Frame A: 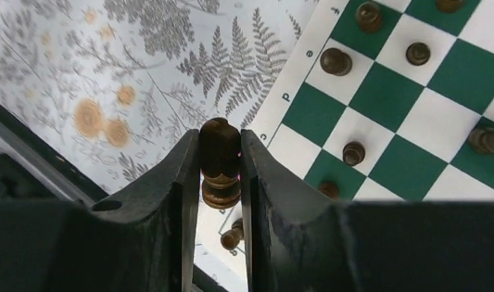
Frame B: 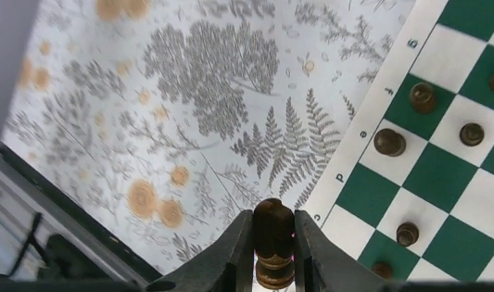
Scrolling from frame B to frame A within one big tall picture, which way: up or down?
Down.
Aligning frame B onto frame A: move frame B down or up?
Up.
